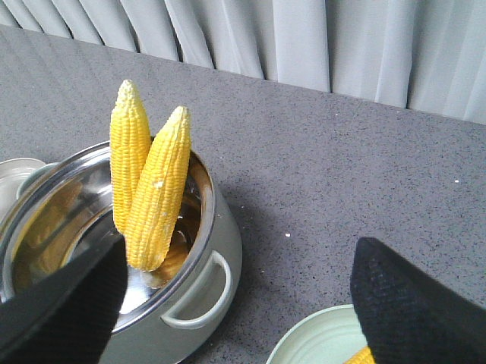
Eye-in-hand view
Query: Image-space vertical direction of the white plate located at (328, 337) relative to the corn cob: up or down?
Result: down
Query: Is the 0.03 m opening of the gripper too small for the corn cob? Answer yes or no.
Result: yes
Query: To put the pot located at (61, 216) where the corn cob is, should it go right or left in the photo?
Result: right
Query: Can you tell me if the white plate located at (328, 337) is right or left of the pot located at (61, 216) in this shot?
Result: right
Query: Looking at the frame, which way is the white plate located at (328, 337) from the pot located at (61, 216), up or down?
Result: down
